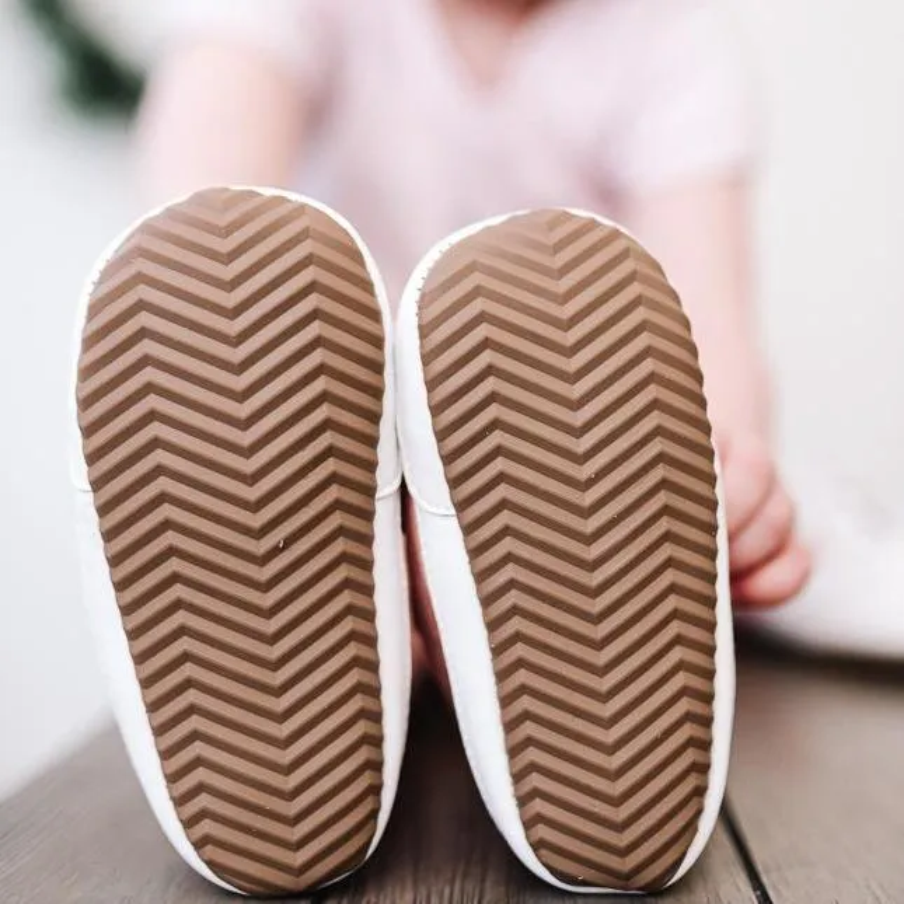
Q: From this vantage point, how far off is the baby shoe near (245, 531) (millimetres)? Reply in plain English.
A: Depth: 298 mm.
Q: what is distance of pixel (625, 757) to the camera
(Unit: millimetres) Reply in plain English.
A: Pixel (625, 757) sits about 303 mm away.
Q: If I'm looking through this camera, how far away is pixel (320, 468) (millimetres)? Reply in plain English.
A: Pixel (320, 468) sits about 300 mm away.
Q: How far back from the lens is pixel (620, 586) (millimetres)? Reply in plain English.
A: The depth is 302 mm.
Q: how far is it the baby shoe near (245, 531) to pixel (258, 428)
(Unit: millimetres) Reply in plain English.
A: I get 18 mm.
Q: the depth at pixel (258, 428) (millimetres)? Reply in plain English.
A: The depth is 296 mm.
